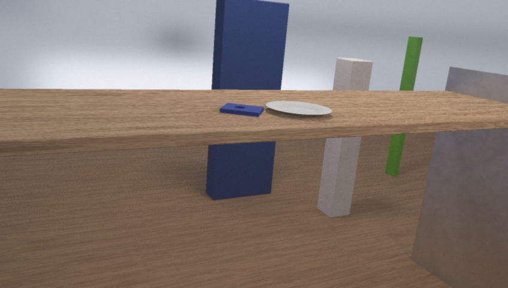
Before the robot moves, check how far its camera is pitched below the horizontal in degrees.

16 deg

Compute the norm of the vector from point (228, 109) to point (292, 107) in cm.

23.5cm

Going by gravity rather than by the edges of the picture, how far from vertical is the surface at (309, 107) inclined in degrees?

81 deg

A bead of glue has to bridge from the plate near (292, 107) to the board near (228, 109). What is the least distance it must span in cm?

0.8cm

